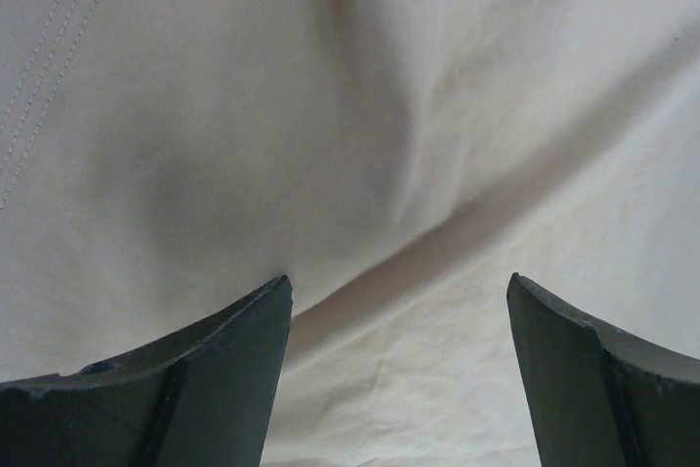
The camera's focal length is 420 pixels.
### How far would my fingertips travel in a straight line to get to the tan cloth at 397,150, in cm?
Looks like 5.5 centimeters.

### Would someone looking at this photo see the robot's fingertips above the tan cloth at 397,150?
No.

